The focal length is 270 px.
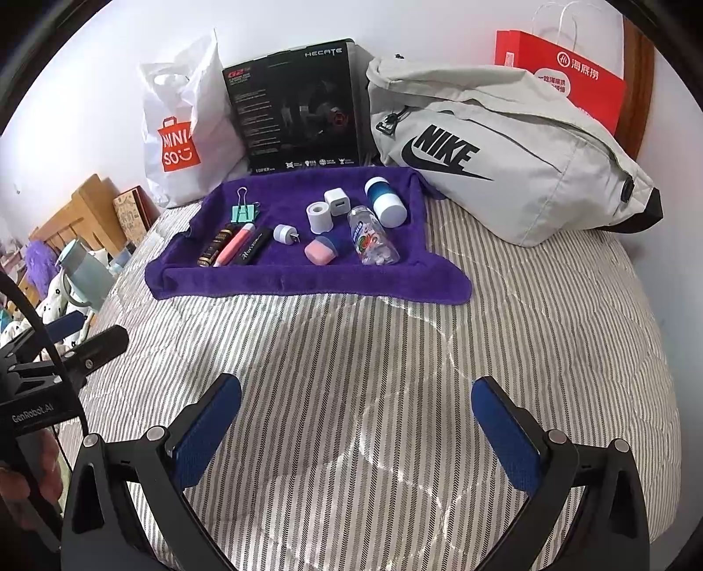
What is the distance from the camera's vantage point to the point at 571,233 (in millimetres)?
310

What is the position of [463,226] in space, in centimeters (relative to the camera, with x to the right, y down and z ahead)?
(14.0, -9.5, 32.7)

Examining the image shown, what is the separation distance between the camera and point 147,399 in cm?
22.3

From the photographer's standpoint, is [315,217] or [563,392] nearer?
[563,392]

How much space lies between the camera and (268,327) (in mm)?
267

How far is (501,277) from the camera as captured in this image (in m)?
0.274

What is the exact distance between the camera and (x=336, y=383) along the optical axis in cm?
22.6

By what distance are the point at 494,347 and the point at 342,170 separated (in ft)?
1.039

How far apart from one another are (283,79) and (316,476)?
0.504 m

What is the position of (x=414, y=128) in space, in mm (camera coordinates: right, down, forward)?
(79, -235, 314)

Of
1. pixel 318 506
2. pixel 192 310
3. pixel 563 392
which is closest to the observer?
pixel 318 506

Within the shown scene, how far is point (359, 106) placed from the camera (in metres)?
0.355

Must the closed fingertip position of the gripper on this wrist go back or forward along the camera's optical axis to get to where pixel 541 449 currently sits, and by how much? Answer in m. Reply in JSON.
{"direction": "back", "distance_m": 0.072}

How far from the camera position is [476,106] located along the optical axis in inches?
9.80

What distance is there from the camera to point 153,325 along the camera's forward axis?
0.284 m

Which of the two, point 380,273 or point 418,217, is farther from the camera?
point 418,217

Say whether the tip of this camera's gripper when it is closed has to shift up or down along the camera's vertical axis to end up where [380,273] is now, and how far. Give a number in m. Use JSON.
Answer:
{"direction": "up", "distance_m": 0.060}

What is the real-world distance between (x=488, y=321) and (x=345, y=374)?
14.7 centimetres

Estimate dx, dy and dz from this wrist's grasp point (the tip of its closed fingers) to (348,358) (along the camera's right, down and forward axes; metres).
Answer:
(-0.009, 0.017, 0.110)

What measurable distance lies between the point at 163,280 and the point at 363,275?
0.867 ft

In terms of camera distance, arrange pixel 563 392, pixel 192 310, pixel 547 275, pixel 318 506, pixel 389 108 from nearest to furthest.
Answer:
pixel 318 506 < pixel 563 392 < pixel 547 275 < pixel 192 310 < pixel 389 108

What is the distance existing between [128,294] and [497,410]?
49.5 centimetres

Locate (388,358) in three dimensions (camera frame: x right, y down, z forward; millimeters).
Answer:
(28, 53, 236)

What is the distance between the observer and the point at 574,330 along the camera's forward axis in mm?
223

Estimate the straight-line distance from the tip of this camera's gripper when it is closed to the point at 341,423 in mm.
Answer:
99

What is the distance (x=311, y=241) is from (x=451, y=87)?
0.286 meters

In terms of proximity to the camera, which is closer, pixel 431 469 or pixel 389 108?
pixel 431 469
